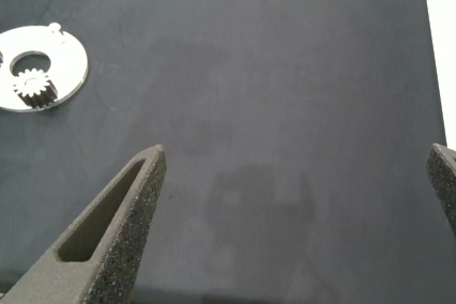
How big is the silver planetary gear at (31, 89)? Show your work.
Actual size ≈ 3.8 cm
Opposite edges: (20, 97), (49, 79)
Size in the image = √((49 - 20)² + (97 - 79)²) = 34 px
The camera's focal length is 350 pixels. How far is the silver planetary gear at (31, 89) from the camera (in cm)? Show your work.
Distance = focal length × actual size / size in the image = 350 × 3.8 / 34 = 39.1 cm
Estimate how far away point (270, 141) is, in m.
0.459
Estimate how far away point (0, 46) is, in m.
0.454
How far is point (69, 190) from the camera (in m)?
0.400
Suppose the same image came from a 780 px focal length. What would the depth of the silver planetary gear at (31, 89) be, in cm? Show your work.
Distance = focal length × actual size / size in the image = 780 × 3.8 / 34 = 87.2 cm
